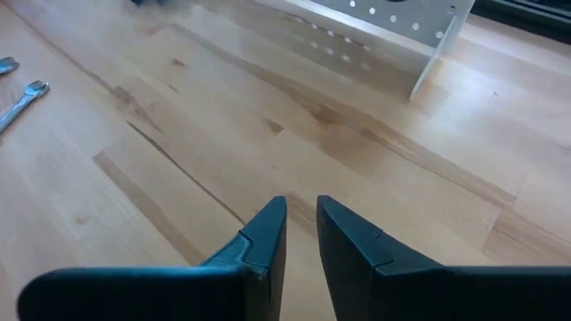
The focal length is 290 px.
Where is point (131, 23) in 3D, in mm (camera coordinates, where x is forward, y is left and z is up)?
(369, 195, 171)

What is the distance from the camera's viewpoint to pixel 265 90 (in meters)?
0.291

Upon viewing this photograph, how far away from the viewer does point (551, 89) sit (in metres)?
0.273

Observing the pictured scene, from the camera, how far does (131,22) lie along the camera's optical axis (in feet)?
1.214

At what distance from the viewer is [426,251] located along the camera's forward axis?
0.198 meters

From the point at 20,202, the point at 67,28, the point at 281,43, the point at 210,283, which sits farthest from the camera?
the point at 67,28

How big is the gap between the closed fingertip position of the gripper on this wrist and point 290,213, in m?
0.111

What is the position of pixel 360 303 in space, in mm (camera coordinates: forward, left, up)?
(64, -17, -32)

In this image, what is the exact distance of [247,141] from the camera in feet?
0.845

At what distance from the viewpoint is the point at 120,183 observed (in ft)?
0.784

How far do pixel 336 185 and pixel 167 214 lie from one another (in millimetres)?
132

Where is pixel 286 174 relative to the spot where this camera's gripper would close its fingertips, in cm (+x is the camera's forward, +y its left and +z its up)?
(12.8, 0.8, 0.5)

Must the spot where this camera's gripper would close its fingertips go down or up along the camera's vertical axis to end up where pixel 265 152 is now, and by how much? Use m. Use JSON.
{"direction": "up", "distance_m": 0.024}

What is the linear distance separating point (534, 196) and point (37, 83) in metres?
0.472

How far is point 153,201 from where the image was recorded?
0.228 m

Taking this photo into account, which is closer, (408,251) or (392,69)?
(408,251)

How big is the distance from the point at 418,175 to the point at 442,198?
0.024 meters

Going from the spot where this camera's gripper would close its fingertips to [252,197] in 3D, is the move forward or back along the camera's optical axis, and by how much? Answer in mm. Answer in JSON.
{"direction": "forward", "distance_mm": 118}

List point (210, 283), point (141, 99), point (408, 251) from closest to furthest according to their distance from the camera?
point (210, 283) → point (408, 251) → point (141, 99)

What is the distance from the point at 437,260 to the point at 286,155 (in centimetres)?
13.4

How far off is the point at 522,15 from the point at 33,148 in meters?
0.523

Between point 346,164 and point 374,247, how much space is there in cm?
17.6

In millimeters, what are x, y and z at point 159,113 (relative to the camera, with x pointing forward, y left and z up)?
(280, 120, 43)

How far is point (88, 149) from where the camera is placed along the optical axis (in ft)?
0.853

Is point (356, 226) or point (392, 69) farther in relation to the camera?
point (392, 69)

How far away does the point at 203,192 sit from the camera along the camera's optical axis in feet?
0.759
